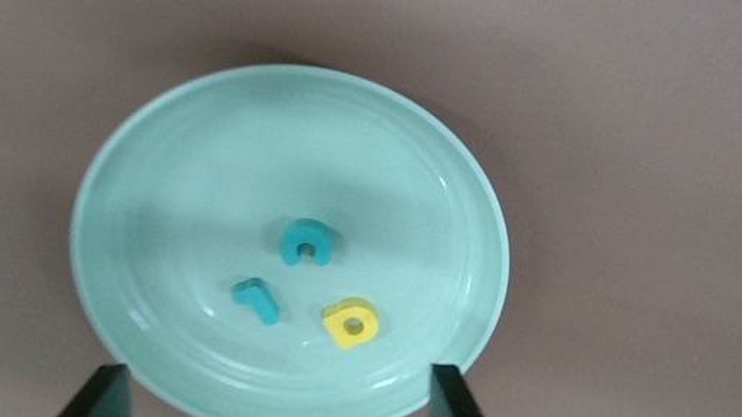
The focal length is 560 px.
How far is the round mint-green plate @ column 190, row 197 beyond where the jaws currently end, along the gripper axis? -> About 10.6 centimeters.
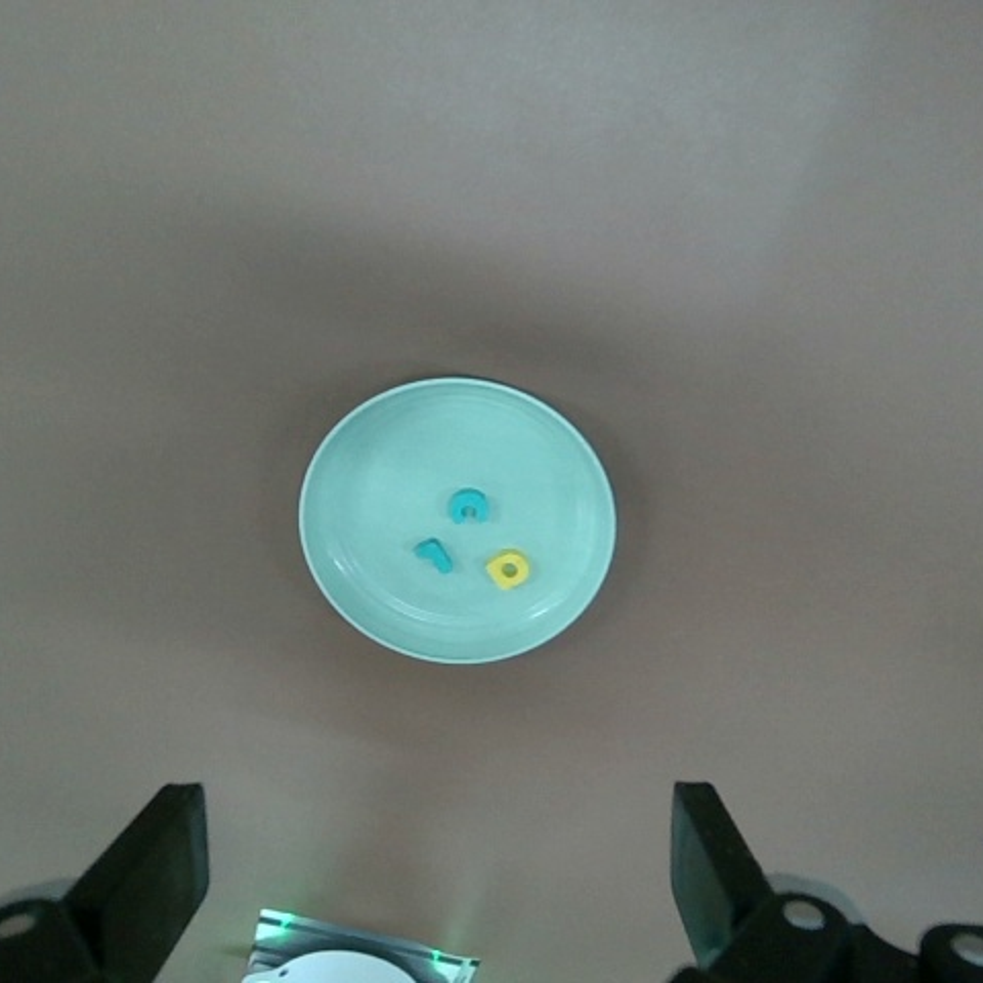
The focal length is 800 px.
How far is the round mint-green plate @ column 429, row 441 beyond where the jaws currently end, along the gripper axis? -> About 34.1 centimeters.
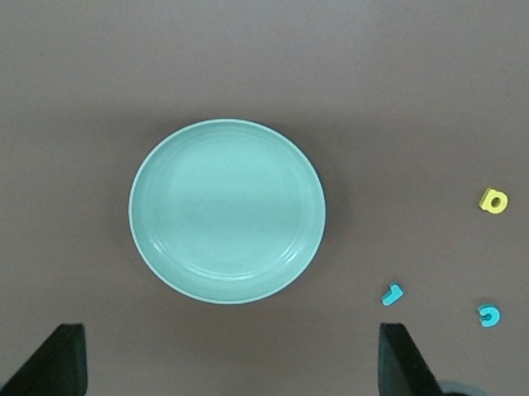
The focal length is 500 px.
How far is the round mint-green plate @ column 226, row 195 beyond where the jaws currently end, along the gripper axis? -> About 35.4 centimeters.
